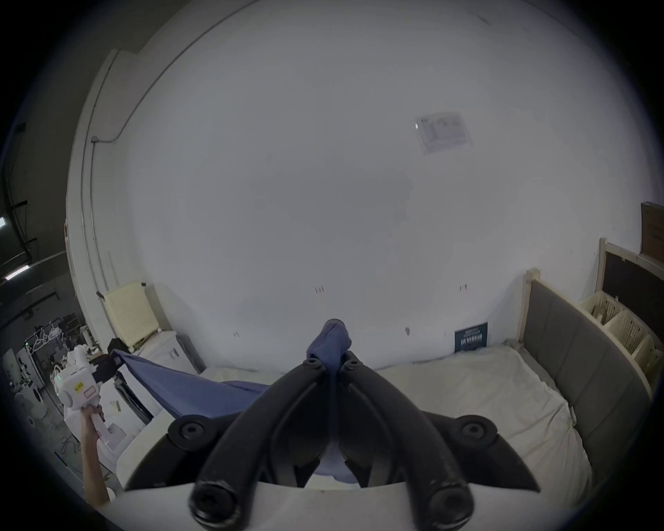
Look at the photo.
the rumpled cream sheet seen at x=468, y=388 depth (from camera) ... 21.0 inches.
deeper of pixel x=193, y=358 and pixel x=397, y=177 ... Pixel x=193, y=358.
distance camera to pixel x=397, y=132 ... 24.3 inches.
pixel x=412, y=132 camera range ... 23.7 inches.
pixel x=193, y=358 → the rumpled cream sheet seen at x=468, y=388 length ... 75.5 inches.
